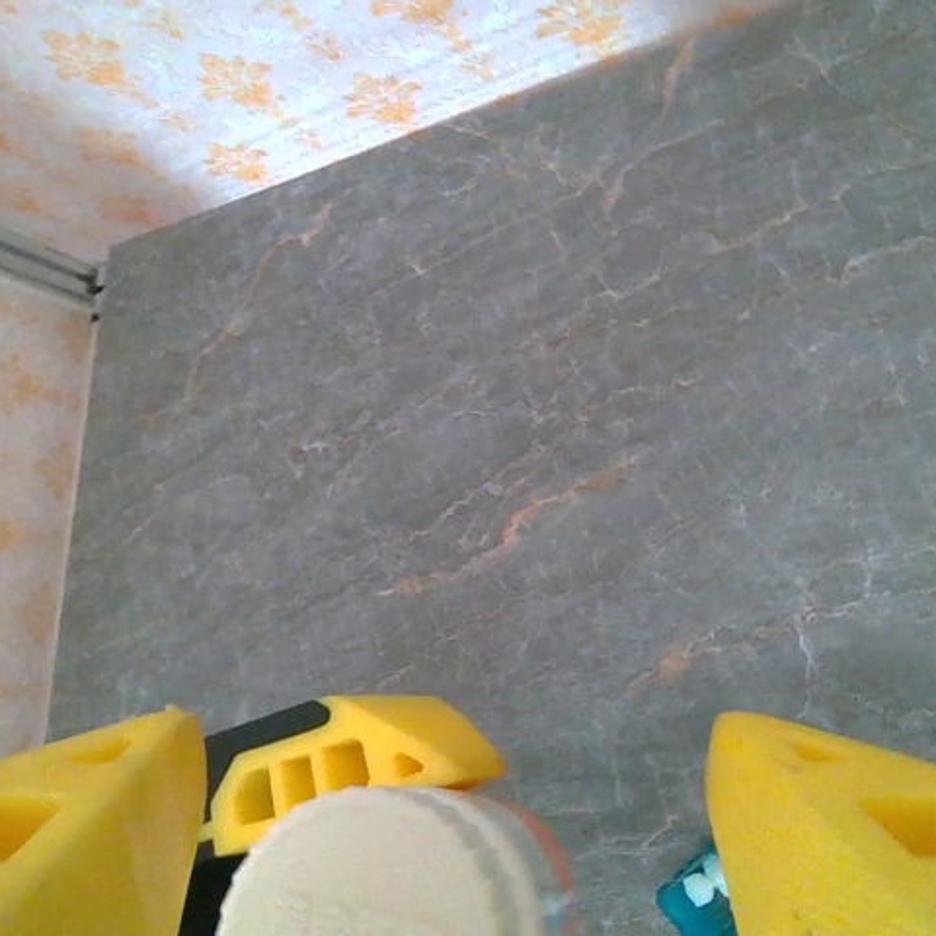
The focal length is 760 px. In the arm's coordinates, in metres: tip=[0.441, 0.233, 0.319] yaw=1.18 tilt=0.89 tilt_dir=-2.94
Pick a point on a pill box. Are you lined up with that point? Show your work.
Pill box: at (695, 899)
Going straight down, the gripper lands at: (838, 677)
Gap right in the image ≈ -0.068 m
Gap up in the image ≈ -0.097 m
Image right, in the arm's axes = (cos(yaw), sin(yaw)) = (cos(1.18), sin(1.18)) = (0.381, 0.925)
Image up, in the arm's axes = (-sin(yaw), cos(yaw)) = (-0.925, 0.381)
Move = gap right × image right + gap up × image up = -0.068 × (0.381, 0.925) + (-0.097) × (-0.925, 0.381) = (0.064, -0.100) m
Goal = tip + move = (0.441, 0.233) + (0.064, -0.100) = (0.505, 0.133) m
Length of the move = √(0.064² + (-0.100)²) = 0.119 m
Lined up (within 0.02 m)? 0.119 ≥ 0.02, so no
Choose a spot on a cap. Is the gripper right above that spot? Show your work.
Cap: at (390, 866)
Going straight down, the gripper lands at: (838, 677)
Gap right in the image ≈ -0.016 m
Gap up in the image ≈ -0.017 m
Image right, in the arm's axes = (cos(yaw), sin(yaw)) = (cos(1.18), sin(1.18)) = (0.381, 0.925)
Image up, in the arm's axes = (-sin(yaw), cos(yaw)) = (-0.925, 0.381)
Move = gap right × image right + gap up × image up = -0.016 × (0.381, 0.925) + (-0.017) × (-0.925, 0.381) = (0.010, -0.021) m
Goal = tip + move = (0.441, 0.233) + (0.010, -0.021) = (0.451, 0.212) m
Length of the move = √(0.010² + (-0.021)²) = 0.023 m
Lined up (within 0.02 m)? 0.023 ≥ 0.02, so no
